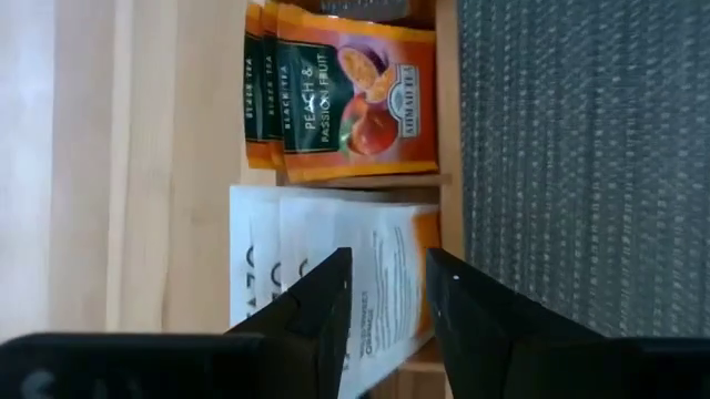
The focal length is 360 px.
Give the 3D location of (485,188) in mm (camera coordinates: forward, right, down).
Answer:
(195, 69, -8)

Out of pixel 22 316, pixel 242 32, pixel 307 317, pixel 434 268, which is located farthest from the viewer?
pixel 22 316

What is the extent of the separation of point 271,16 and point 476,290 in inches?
5.34

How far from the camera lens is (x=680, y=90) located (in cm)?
17.7

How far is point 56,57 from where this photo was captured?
0.256 meters

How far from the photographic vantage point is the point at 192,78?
233mm

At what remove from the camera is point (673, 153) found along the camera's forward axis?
0.178 m

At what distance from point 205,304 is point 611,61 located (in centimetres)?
27.1

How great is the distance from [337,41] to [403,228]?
86 millimetres

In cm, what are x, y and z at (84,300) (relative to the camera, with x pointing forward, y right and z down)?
(24.8, -19.1, 6.8)

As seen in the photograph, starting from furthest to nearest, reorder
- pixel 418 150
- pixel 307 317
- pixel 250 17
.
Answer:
pixel 418 150 > pixel 250 17 > pixel 307 317

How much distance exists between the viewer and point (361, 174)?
16.3 centimetres

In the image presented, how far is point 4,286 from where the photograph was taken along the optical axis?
261 millimetres

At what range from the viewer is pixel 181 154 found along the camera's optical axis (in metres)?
0.235

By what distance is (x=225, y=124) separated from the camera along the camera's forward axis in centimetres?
22.9

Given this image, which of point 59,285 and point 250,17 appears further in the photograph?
point 59,285

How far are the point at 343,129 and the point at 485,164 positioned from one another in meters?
0.085

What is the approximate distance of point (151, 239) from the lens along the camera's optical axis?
23.8cm

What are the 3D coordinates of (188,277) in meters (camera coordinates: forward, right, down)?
(0.232, -0.111, 0.048)

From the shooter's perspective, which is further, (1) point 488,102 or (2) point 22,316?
(2) point 22,316

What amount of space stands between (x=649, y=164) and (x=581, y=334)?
6.62 inches

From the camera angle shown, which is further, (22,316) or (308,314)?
(22,316)

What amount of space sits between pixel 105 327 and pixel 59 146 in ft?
0.436
